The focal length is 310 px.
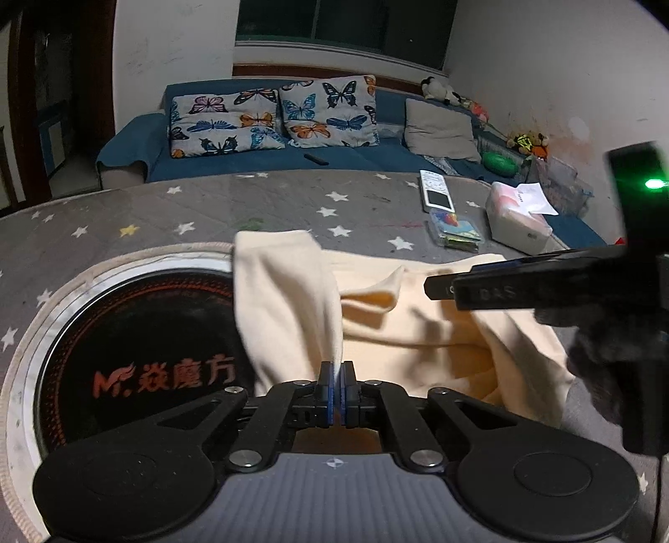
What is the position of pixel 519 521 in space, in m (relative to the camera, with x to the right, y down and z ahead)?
(0.031, 0.039, 0.035)

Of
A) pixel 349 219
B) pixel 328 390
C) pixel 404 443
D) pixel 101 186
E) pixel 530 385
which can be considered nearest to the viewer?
pixel 404 443

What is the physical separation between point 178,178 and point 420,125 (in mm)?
1611

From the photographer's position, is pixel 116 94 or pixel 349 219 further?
pixel 116 94

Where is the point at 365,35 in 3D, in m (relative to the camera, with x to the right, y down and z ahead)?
(0.256, -2.305, 2.046)

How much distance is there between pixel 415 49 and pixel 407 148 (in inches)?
55.70

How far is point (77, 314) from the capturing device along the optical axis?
0.685ft

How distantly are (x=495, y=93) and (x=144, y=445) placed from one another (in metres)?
2.95

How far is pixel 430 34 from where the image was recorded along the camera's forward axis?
7.010 ft

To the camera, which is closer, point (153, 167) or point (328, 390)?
point (328, 390)

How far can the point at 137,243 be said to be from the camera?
287 millimetres

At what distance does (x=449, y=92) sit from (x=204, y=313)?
8.258 ft

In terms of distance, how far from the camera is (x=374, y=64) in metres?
2.08

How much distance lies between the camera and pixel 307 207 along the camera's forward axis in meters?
0.38

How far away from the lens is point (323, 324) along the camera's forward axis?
0.20 meters

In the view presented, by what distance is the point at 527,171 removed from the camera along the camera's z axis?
1730 millimetres

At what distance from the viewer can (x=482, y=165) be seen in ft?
6.22
